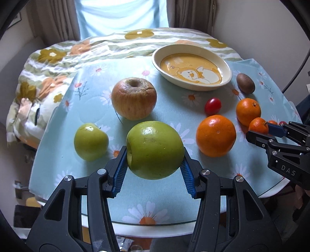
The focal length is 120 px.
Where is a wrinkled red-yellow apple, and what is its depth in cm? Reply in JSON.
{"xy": [134, 98], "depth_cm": 15.7}
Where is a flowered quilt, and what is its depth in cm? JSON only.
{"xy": [58, 64], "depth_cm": 68.6}
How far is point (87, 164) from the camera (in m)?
0.163
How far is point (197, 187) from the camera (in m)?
0.066
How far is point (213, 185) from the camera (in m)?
0.061
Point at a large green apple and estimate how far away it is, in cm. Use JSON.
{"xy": [155, 149], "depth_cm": 9.1}
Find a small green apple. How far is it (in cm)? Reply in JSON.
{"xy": [90, 142], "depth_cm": 13.8}
